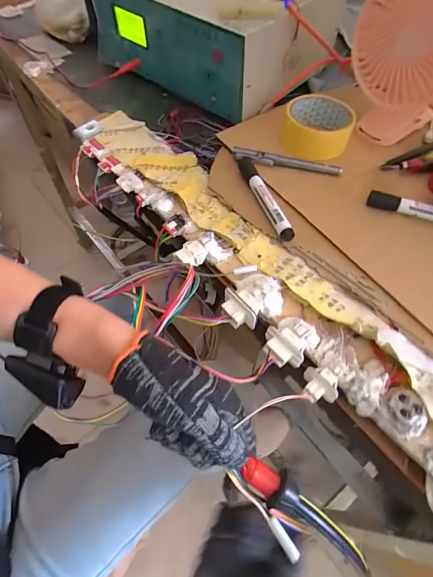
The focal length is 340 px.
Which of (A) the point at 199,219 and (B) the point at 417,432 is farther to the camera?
(A) the point at 199,219

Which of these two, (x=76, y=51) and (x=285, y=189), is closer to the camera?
(x=285, y=189)

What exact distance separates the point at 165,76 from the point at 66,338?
0.48m

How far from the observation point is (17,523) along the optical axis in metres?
0.39

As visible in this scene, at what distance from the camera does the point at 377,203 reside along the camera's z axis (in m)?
0.41

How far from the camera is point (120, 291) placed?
37.3 cm

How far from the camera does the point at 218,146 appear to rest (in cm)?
49.3

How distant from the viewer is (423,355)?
316 millimetres

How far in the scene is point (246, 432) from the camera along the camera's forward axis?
0.906ft

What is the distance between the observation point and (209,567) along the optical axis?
0.927 ft

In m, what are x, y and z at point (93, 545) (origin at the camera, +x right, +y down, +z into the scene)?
(-0.138, 0.290, 0.387)

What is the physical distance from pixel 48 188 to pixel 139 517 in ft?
4.99

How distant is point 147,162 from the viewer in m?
0.46

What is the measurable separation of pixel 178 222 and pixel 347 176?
0.23m

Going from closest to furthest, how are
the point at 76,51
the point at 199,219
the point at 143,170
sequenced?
the point at 199,219 < the point at 143,170 < the point at 76,51

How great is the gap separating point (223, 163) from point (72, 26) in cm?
50.5

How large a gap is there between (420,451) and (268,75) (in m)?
0.52

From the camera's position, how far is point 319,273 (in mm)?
363

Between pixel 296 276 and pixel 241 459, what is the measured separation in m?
0.19

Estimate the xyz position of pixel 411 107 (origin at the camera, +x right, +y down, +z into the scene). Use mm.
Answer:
(254, -236, 447)

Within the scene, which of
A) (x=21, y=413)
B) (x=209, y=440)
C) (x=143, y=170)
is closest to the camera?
(x=209, y=440)

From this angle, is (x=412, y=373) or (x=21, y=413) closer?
(x=412, y=373)

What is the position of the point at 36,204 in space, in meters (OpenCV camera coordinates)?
(-0.854, -0.398, 1.627)
